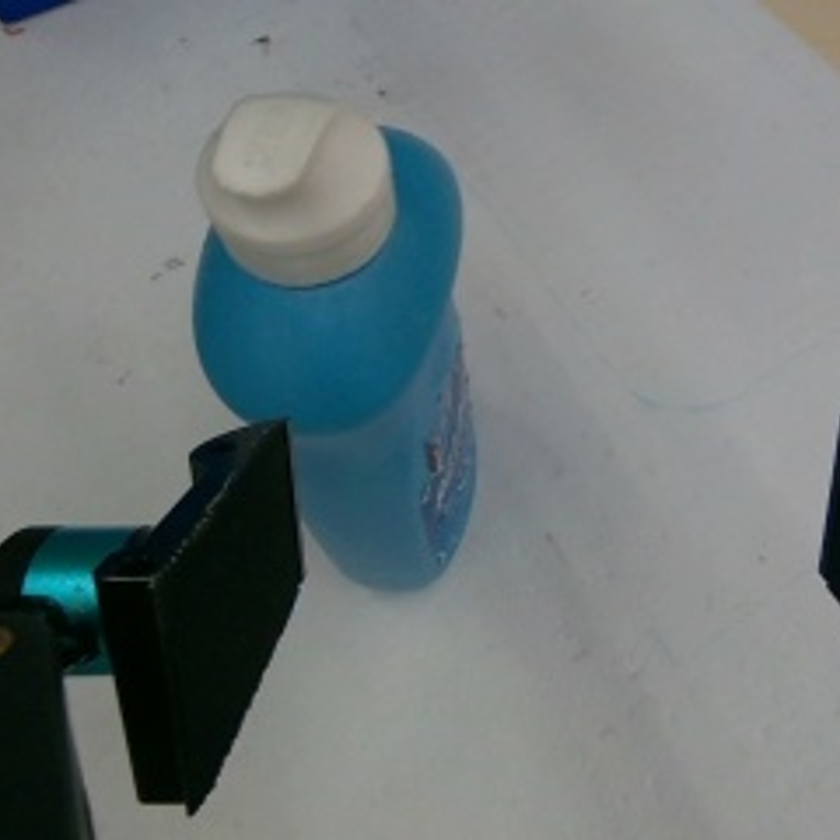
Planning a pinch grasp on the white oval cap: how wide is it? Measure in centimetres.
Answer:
3.1
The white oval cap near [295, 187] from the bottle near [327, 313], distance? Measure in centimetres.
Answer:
2.4
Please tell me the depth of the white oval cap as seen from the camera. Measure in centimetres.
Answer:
12.1
